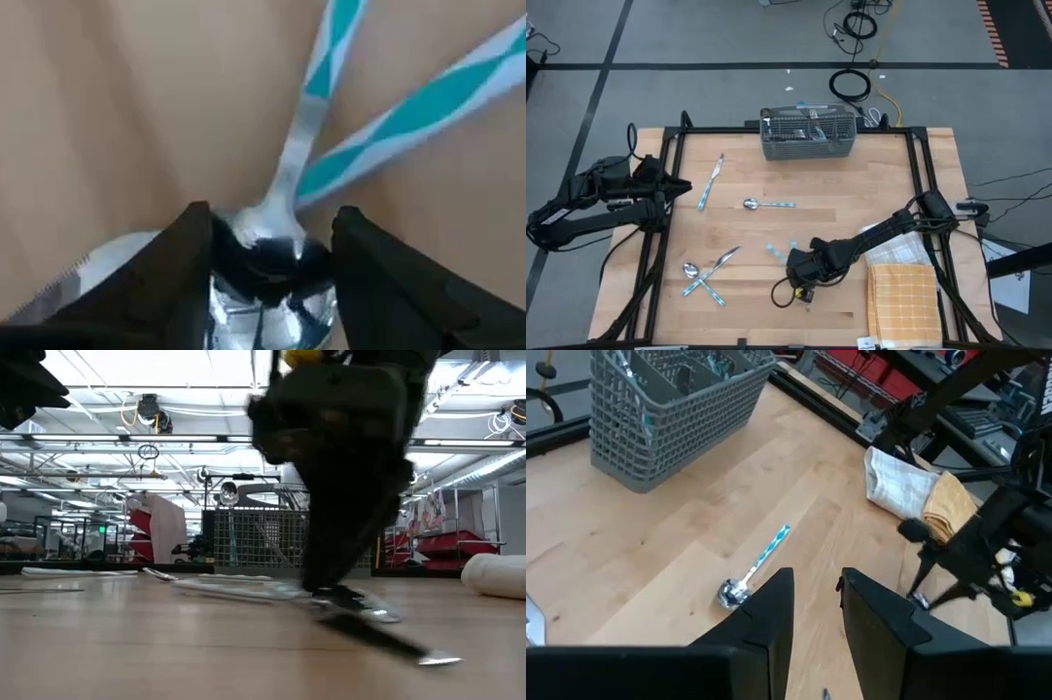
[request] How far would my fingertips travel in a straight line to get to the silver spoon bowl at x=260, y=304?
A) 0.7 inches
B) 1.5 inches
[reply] A)
